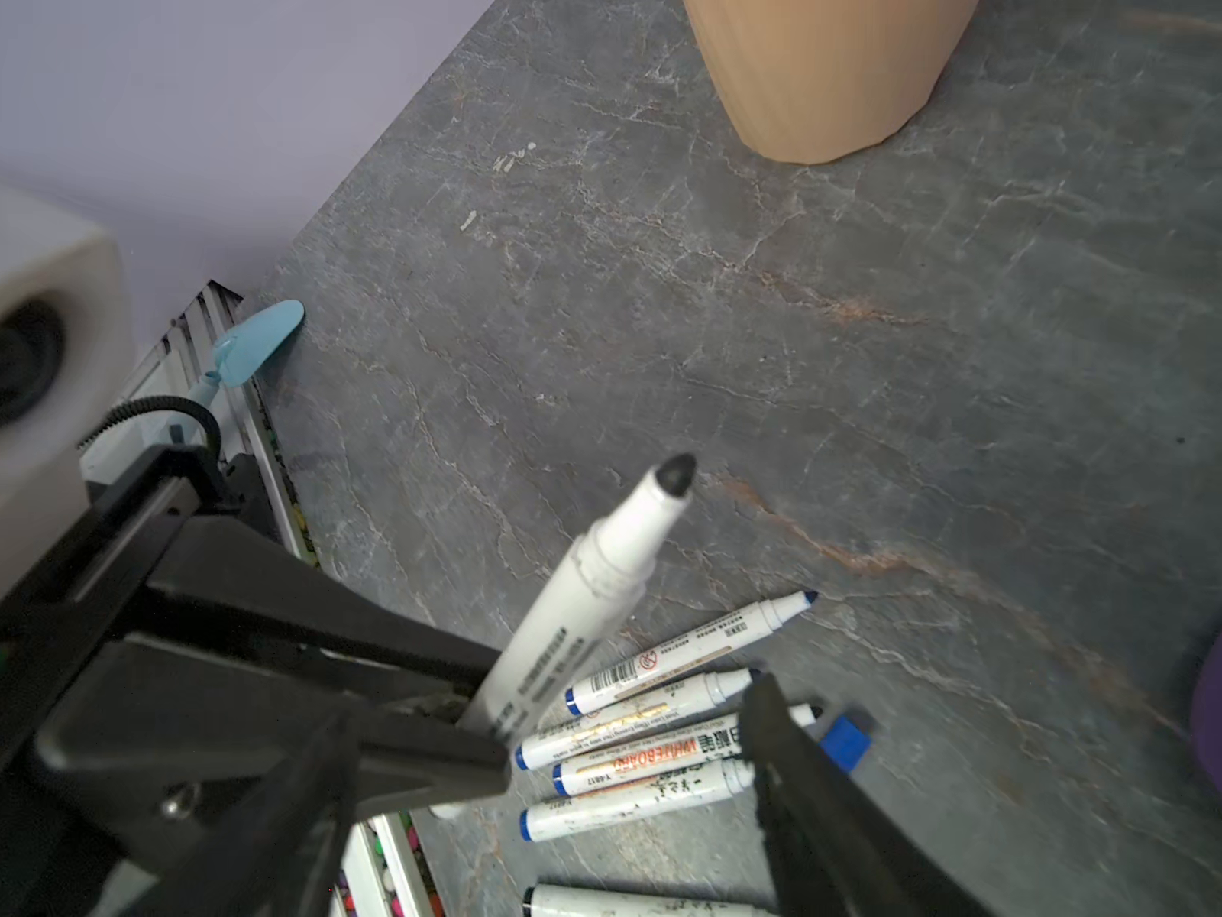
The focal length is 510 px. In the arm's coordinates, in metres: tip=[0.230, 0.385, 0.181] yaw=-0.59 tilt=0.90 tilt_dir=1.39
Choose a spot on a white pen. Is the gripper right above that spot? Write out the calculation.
White pen: pixel (732, 632)
Going straight down, the gripper lands at: (708, 673)
Offset right in the image ≈ 0.013 m
Offset up in the image ≈ 0.016 m
Image right, in the arm's axes = (cos(yaw), sin(yaw)) = (cos(-0.59), sin(-0.59)) = (0.831, -0.556)
Image up, in the arm's axes = (-sin(yaw), cos(yaw)) = (0.556, 0.831)
Move = offset right × image right + offset up × image up = 0.013 × (0.831, -0.556) + 0.016 × (0.556, 0.831) = (0.020, 0.006) m
New position = tip + move = (0.230, 0.385) + (0.020, 0.006) = (0.250, 0.391) m
Length of the move = √(0.020² + 0.006²) = 0.021 m
Lined up (within 0.02 m)? 0.021 ≥ 0.02, so no
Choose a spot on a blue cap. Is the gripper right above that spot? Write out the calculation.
Blue cap: pixel (844, 740)
Going straight down, the gripper lands at: (708, 673)
Offset right in the image ≈ 0.051 m
Offset up in the image ≈ -0.022 m
Image right, in the arm's axes = (cos(yaw), sin(yaw)) = (cos(-0.59), sin(-0.59)) = (0.831, -0.556)
Image up, in the arm's axes = (-sin(yaw), cos(yaw)) = (0.556, 0.831)
Move = offset right × image right + offset up × image up = 0.051 × (0.831, -0.556) + (-0.022) × (0.556, 0.831) = (0.030, -0.047) m
New position = tip + move = (0.230, 0.385) + (0.030, -0.047) = (0.260, 0.338) m
Length of the move = √(0.030² + (-0.047)²) = 0.056 m
Lined up (within 0.02 m)? 0.056 ≥ 0.02, so no
